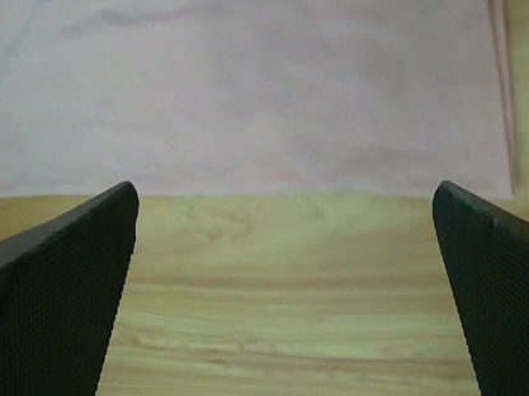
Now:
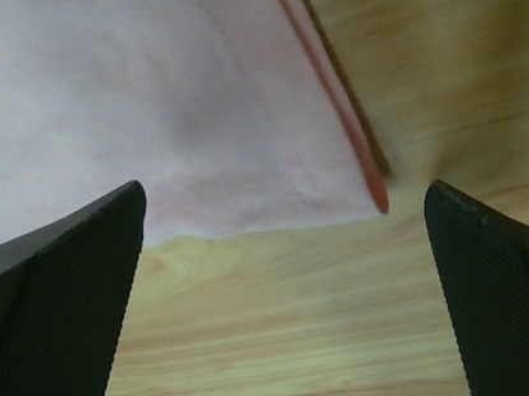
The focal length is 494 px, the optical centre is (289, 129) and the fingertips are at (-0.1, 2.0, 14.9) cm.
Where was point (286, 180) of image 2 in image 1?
[452, 162]
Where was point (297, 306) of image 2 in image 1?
[411, 270]
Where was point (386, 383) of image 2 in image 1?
[451, 359]
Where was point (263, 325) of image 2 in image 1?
[375, 283]
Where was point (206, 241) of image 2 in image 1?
[369, 198]
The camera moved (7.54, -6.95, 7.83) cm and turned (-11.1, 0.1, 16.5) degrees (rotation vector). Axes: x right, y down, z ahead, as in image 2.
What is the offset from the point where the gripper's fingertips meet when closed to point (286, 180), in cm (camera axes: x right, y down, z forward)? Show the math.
In image 1: (452, 162)
Lens distortion: small
Without the rotation = (452, 162) rotated by (11.1, -0.1, -16.5) degrees = (442, 19)
Disparity in y = 19 - 180 = -161 px
Pixels from centre = 19 - 129 = -110 px
Depth = (focal length * move down - pixels from centre * move ahead) / disparity = (494 * (-6.95) - (-110) * 7.83) / (-161) = (-3433.3 - (-861.3)) / (-161) = -2572 / (-161) = 16.0 cm
Right of the camera = (x - centre x) * depth / focal length = (286 - 289) * 16.0 / 494 = -0.1 cm
Down from the camera = (y - centre y) * depth / focal length = (180 - 129) * 16.0 / 494 = 1.7 cm
From the fingertips = (right, down, depth) - fingertips = (-0.1, 1.7, 16.0) - (-0.1, 2.0, 14.9) = (0.0, -0.3, 1.1) cm
Between the fingers? maybe
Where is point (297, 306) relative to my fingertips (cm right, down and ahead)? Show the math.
In image 1: (411, 270)
Lens distortion: small
Without the rotation = (411, 270) rotated by (11.1, -0.1, -16.5) degrees = (427, 133)
Disparity in y = 133 - 306 = -173 px
Pixels from centre = 133 - 129 = 4 px
Depth = (focal length * move down - pixels from centre * move ahead) / disparity = (494 * (-6.95) - 4 * 7.83) / (-173) = (-3433.3 - 31.32) / (-173) = -3464.62 / (-173) = 20.0 cm
Right of the camera = (x - centre x) * depth / focal length = (297 - 289) * 20.0 / 494 = 0.3 cm
Down from the camera = (y - centre y) * depth / focal length = (306 - 129) * 20.0 / 494 = 7.2 cm
From the fingertips = (right, down, depth) - fingertips = (0.3, 7.2, 20.0) - (-0.1, 2.0, 14.9) = (0.4, 5.2, 5.1) cm
Between the fingers? no
